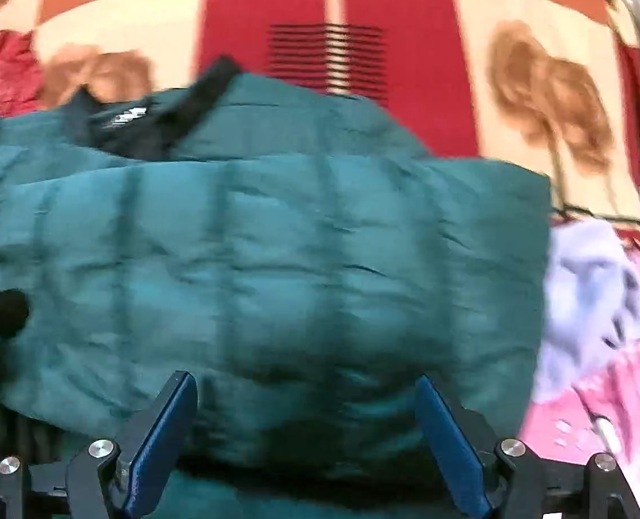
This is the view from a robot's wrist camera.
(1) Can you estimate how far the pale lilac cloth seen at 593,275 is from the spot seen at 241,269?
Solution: 28.0 centimetres
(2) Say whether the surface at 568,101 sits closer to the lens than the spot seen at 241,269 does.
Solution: no
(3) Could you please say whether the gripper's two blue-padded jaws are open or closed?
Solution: The jaws are open, with a wide gap between them.
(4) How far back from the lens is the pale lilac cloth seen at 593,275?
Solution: 23.0 centimetres
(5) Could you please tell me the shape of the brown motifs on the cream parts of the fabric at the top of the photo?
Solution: They are shaped like flowers.
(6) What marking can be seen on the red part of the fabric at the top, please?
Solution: A set of thin dark stripes.
